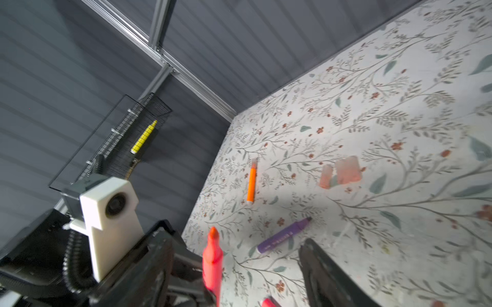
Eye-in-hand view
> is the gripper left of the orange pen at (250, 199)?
yes
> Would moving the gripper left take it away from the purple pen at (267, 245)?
yes
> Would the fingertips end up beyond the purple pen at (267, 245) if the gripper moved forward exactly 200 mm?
yes
